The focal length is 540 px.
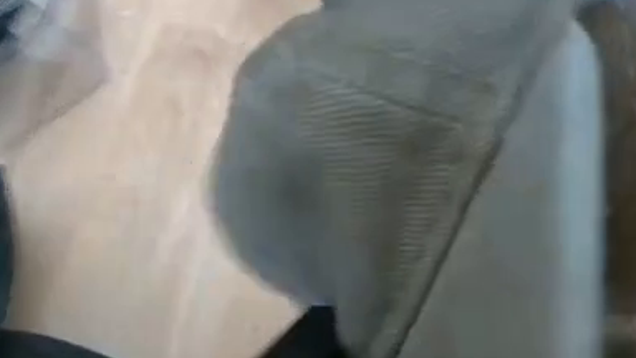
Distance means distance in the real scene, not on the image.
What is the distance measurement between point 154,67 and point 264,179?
12.40 inches

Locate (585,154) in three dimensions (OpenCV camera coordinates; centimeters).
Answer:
(3.1, -0.3, 6.2)

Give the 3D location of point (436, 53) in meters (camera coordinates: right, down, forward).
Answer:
(0.015, -0.016, 0.071)

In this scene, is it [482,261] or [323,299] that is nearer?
[482,261]

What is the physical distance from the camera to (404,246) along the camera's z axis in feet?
0.24

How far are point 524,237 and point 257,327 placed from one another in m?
0.24

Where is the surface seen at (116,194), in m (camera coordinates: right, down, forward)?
(-0.119, 0.010, 0.317)

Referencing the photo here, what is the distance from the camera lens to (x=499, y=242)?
63 mm

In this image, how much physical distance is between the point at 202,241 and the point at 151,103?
108 millimetres

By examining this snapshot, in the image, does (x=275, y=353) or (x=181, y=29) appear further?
(x=181, y=29)

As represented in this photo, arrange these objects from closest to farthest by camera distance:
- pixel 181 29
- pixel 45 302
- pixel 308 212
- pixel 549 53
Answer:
pixel 549 53, pixel 308 212, pixel 45 302, pixel 181 29

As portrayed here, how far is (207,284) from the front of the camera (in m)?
0.29

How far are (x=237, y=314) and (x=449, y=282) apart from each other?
0.778 ft

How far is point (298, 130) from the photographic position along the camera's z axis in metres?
0.09

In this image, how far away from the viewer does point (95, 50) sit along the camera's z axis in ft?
1.24

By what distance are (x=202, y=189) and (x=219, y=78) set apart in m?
0.09

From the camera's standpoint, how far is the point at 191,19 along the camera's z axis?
413 mm

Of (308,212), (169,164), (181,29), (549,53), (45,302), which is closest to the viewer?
(549,53)

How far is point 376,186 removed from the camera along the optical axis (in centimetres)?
7.6

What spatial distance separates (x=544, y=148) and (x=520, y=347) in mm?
23

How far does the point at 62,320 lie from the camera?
0.27 metres

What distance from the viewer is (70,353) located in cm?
25.4

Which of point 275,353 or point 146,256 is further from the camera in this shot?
point 146,256
